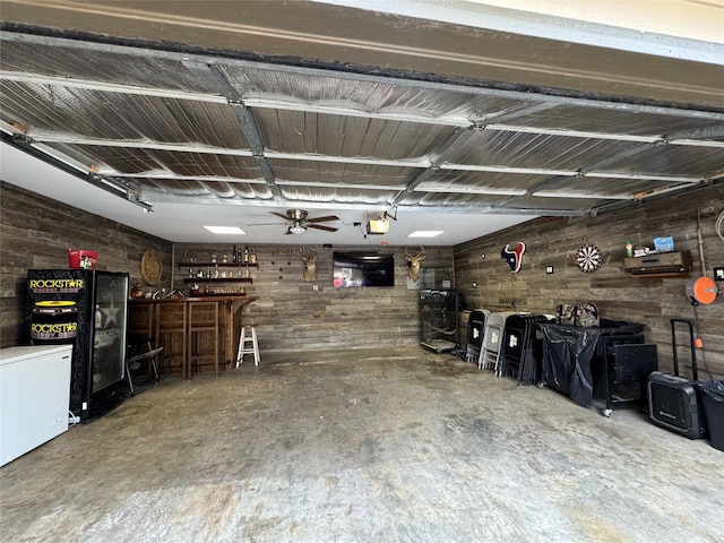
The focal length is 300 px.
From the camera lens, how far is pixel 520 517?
1.85 meters

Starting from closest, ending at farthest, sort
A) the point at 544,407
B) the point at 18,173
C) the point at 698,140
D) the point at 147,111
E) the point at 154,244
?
the point at 147,111 → the point at 698,140 → the point at 18,173 → the point at 544,407 → the point at 154,244

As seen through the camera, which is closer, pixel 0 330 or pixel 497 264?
pixel 0 330

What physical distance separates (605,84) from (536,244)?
440 centimetres

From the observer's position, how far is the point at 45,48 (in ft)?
4.16

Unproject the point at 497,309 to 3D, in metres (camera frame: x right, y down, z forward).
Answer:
(2.71, 0.76, 5.91)

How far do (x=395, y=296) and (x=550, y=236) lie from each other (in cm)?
363

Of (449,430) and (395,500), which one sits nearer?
(395,500)

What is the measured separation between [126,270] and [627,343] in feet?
23.7

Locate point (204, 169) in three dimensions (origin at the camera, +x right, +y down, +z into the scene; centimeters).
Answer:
(-139, -90, 261)

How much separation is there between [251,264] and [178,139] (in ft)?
15.8

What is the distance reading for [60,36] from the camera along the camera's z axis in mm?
1115

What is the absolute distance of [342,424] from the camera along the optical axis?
3125mm

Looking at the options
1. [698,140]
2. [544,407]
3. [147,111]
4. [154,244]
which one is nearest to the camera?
[147,111]

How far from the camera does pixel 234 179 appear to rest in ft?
9.03

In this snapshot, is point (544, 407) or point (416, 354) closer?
point (544, 407)

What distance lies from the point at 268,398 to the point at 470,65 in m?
4.09

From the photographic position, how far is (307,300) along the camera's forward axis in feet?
22.9

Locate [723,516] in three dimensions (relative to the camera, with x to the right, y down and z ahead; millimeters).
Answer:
(2259, 1531, 1845)

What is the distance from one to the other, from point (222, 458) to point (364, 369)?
3.01 m

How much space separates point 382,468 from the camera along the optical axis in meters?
2.35

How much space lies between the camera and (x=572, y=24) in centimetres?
86

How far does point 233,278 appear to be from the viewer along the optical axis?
21.8 ft
